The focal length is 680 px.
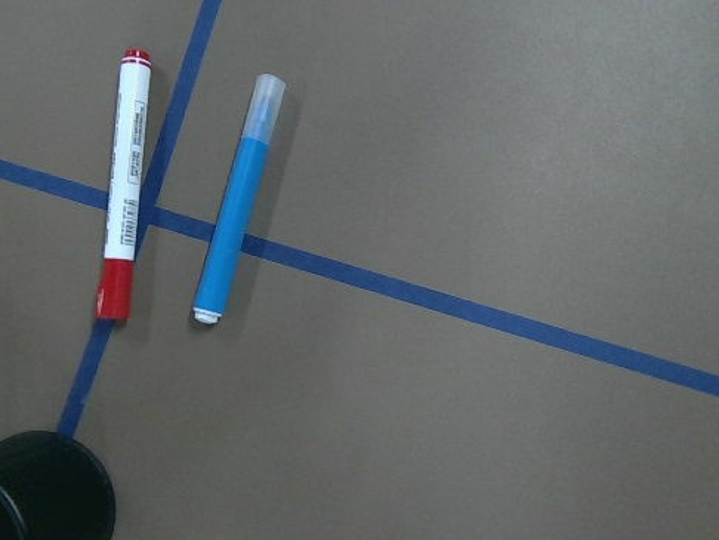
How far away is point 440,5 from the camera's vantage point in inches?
14.70

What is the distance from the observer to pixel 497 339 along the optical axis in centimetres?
35.3

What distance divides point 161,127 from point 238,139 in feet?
0.14

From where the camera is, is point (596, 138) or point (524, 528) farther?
point (596, 138)

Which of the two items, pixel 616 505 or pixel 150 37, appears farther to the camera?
pixel 150 37

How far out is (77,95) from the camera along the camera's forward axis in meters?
0.37

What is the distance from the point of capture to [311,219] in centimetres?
36.0

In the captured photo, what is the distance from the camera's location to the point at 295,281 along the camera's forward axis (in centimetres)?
35.6

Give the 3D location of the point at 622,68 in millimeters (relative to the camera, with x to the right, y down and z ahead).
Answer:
(139, -107, 369)

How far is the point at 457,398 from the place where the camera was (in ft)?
1.15

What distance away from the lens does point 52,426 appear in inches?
13.67

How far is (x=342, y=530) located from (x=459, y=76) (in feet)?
0.80

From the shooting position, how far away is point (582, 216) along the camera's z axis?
0.36 meters

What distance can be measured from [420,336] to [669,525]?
5.95 inches

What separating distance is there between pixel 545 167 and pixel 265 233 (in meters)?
0.15

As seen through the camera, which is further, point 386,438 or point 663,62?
point 663,62

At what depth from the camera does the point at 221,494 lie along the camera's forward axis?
13.54 inches

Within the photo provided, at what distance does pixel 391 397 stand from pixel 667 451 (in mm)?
139

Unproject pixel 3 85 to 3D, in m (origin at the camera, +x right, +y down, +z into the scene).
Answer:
(-0.198, -0.103, 0.368)

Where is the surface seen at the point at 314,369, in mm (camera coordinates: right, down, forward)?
(-23, 51, 351)

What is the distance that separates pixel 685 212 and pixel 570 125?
74mm
